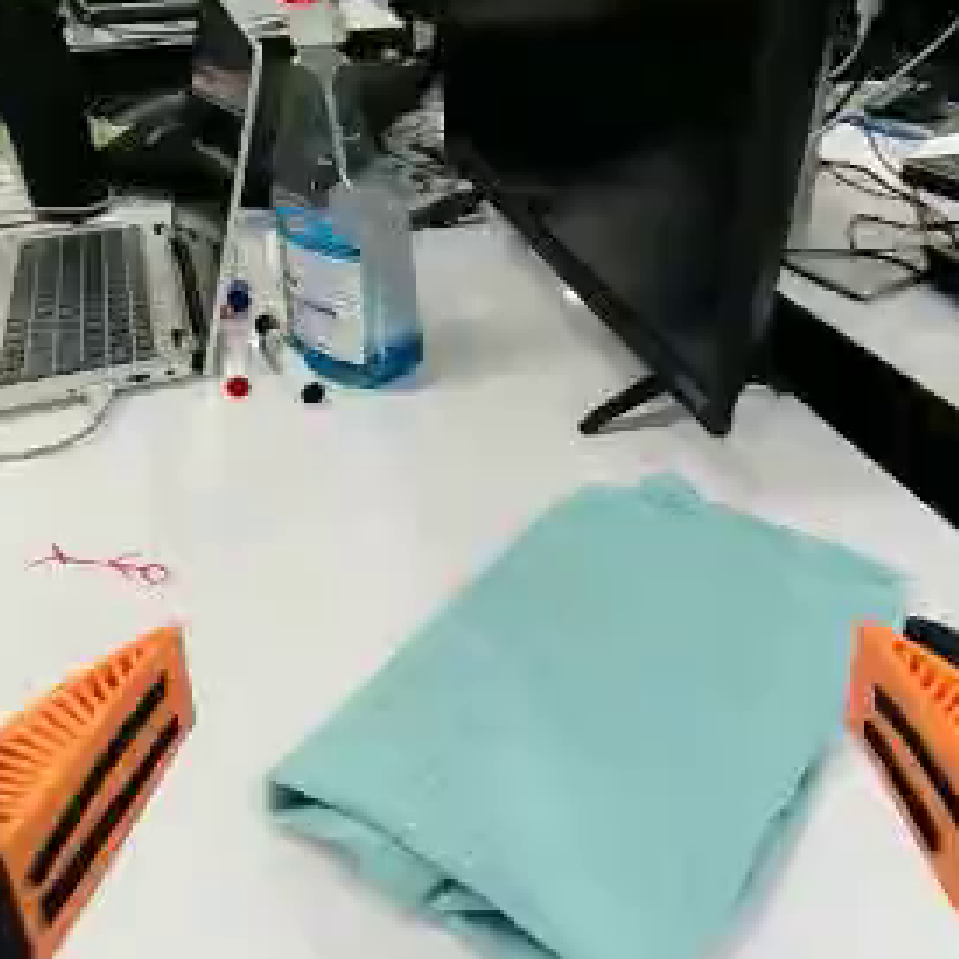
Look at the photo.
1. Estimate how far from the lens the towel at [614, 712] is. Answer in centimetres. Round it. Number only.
34
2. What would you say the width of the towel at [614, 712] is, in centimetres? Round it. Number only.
17
